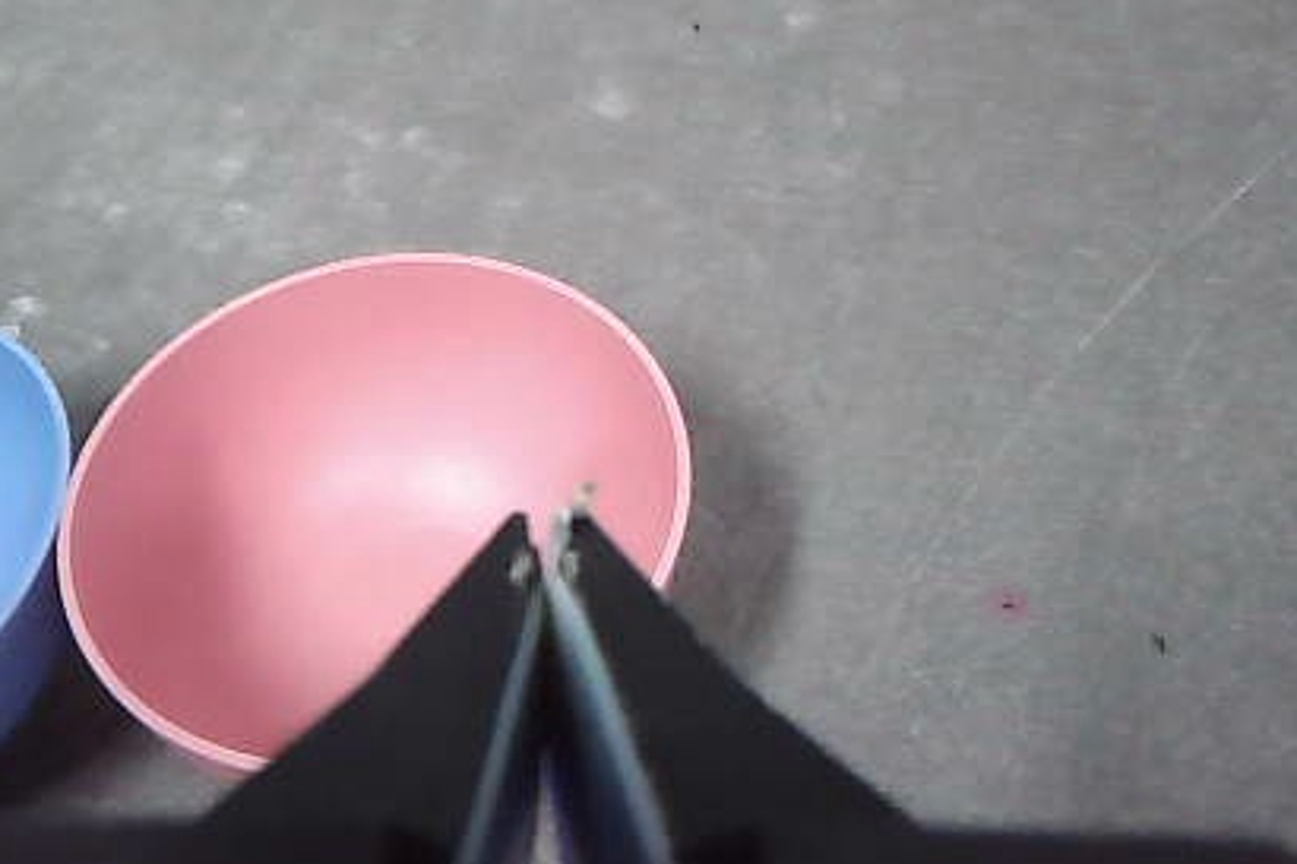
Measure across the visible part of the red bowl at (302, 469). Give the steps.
Physical size ≈ 14.6 cm
Edges: (69, 613), (645, 352)
Apparent size = √((645 - 69)² + (613 - 352)²) = 632 px
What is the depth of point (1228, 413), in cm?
41.2
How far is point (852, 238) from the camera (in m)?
0.47
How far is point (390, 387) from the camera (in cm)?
40.0
